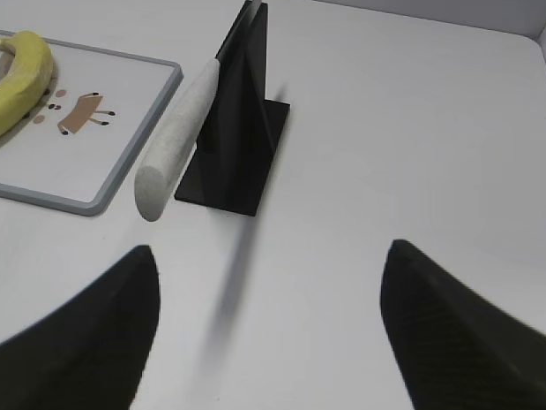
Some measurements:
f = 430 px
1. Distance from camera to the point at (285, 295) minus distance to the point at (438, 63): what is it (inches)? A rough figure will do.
-8
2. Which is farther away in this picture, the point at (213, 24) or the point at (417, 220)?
point at (213, 24)
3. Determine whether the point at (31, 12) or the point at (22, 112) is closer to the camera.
point at (22, 112)
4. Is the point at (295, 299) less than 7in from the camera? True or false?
False.
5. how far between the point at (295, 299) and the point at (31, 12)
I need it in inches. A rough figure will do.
20
